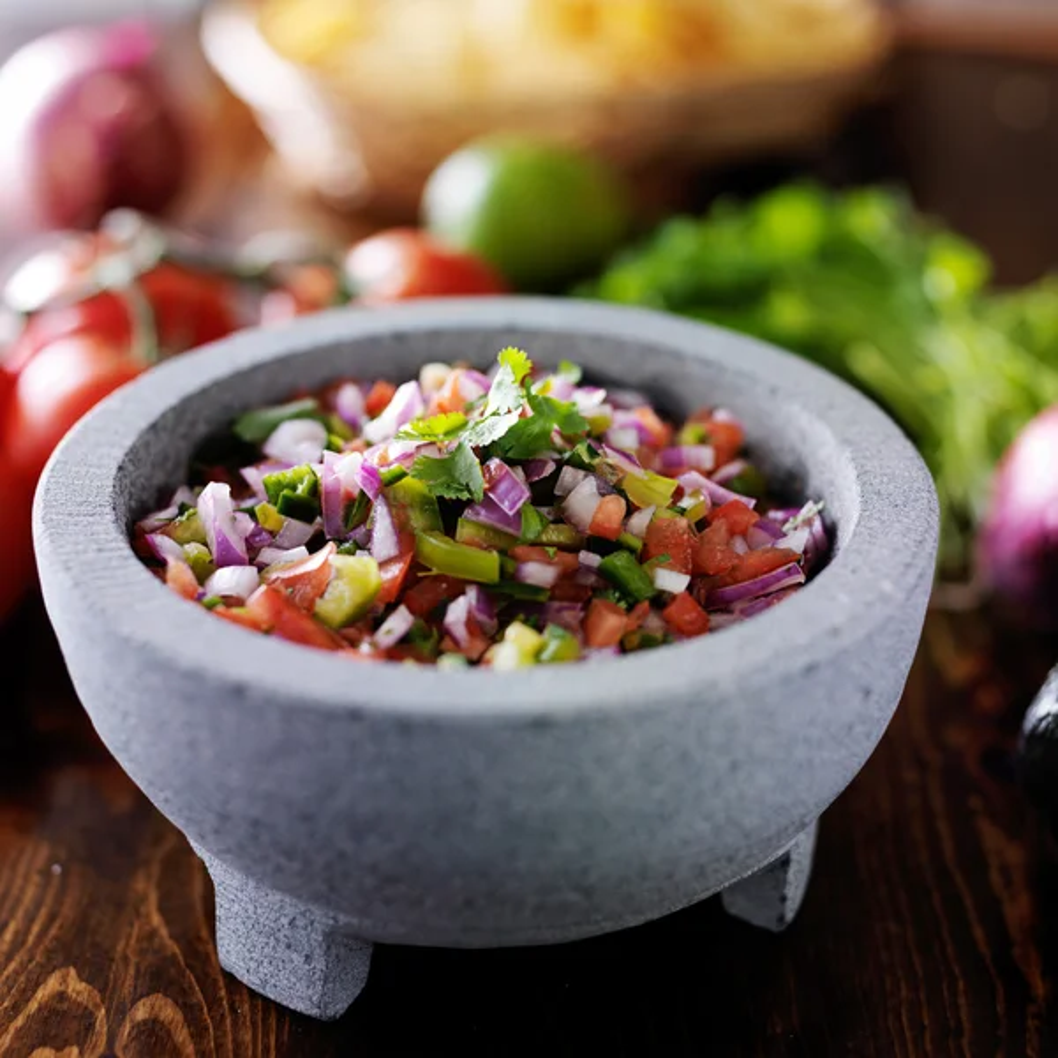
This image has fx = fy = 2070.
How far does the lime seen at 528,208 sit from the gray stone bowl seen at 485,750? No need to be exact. Estimated: 33 cm.
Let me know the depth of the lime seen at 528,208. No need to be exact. That's 62 cm.
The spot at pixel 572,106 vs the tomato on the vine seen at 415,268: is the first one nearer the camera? No
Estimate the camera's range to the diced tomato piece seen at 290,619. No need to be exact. That's 35 cm.
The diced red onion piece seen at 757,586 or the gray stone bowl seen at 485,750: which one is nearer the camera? The gray stone bowl is nearer the lens.
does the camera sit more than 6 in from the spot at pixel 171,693 Yes
